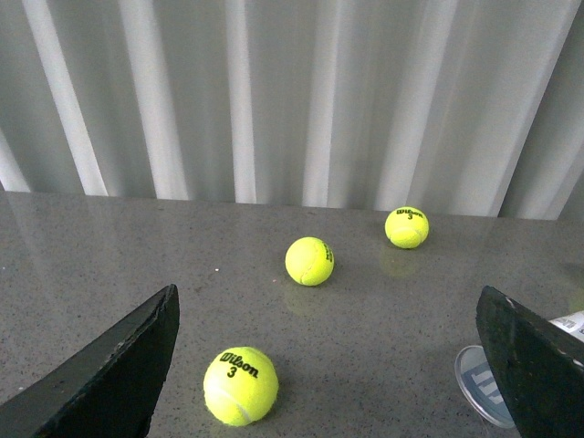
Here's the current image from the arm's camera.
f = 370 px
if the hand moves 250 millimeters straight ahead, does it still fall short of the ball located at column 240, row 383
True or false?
False
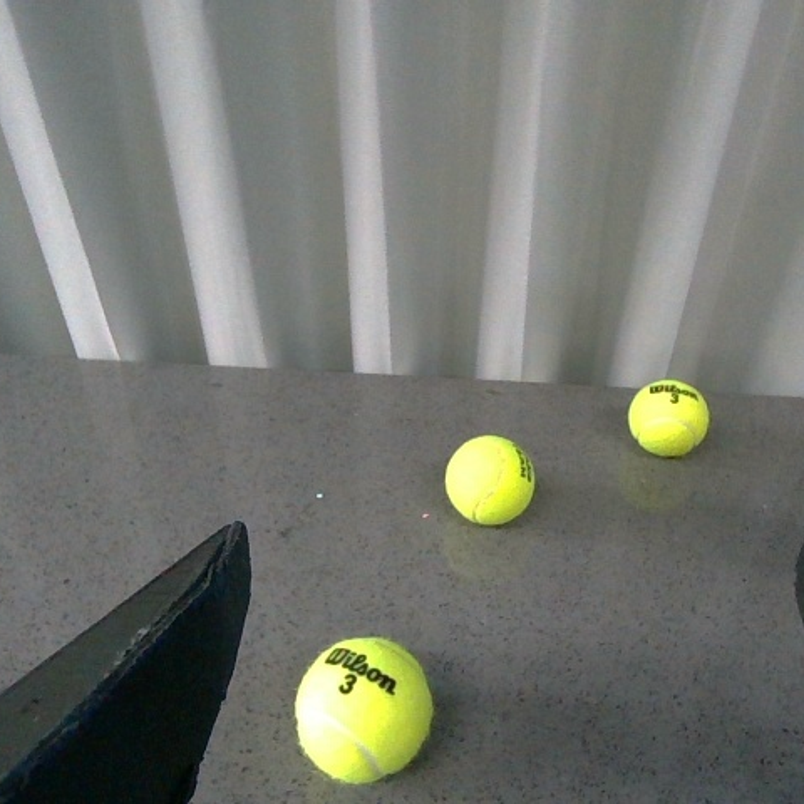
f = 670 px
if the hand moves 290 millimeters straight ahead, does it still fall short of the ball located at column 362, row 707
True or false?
False
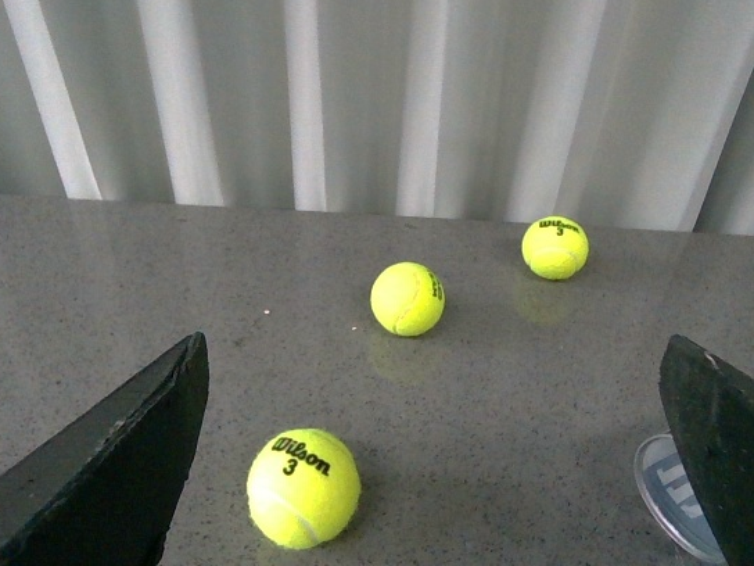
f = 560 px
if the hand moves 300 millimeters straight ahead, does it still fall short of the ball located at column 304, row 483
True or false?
False
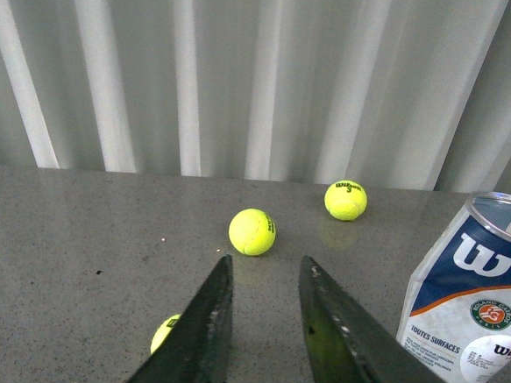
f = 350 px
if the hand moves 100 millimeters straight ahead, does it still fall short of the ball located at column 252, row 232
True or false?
True
